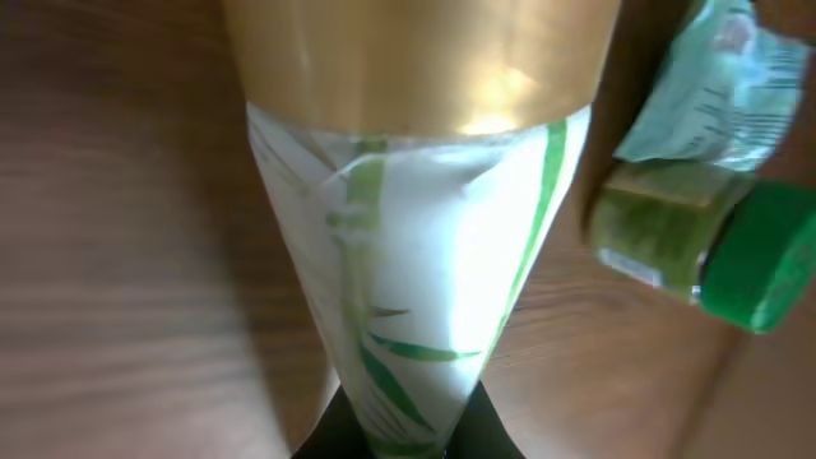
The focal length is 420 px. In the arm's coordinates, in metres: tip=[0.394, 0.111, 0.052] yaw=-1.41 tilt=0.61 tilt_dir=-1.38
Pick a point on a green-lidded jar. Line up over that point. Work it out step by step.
Green-lidded jar: pixel (701, 228)
Where the gripper would land: (301, 270)
Gap right in the picture ≈ 0.156 m
Gap up in the picture ≈ -0.001 m
Picture right, in the arm's axes = (cos(yaw), sin(yaw)) = (cos(-1.41), sin(-1.41)) = (0.160, -0.987)
Picture up, in the arm's axes = (-sin(yaw), cos(yaw)) = (0.987, 0.160)
Move = gap right × picture right + gap up × picture up = 0.156 × (0.160, -0.987) + (-0.001) × (0.987, 0.160) = (0.024, -0.154) m
Target = tip + move = (0.394, 0.111) + (0.024, -0.154) = (0.418, -0.043) m
Length of the move = √(0.024² + (-0.154)²) = 0.156 m
Lined up to begin with (within 0.02 m)? 0.156 ≥ 0.02, so no
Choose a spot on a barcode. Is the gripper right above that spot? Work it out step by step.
Barcode: pixel (619, 262)
Where the gripper would land: (301, 270)
Gap right in the picture ≈ 0.161 m
Gap up in the picture ≈ -0.033 m
Picture right, in the arm's axes = (cos(yaw), sin(yaw)) = (cos(-1.41), sin(-1.41)) = (0.160, -0.987)
Picture up, in the arm's axes = (-sin(yaw), cos(yaw)) = (0.987, 0.160)
Move = gap right × picture right + gap up × picture up = 0.161 × (0.160, -0.987) + (-0.033) × (0.987, 0.160) = (-0.007, -0.164) m
Target = tip + move = (0.394, 0.111) + (-0.007, -0.164) = (0.387, -0.053) m
Length of the move = √((-0.007)² + (-0.164)²) = 0.164 m
Lined up (within 0.02 m)? 0.164 ≥ 0.02, so no
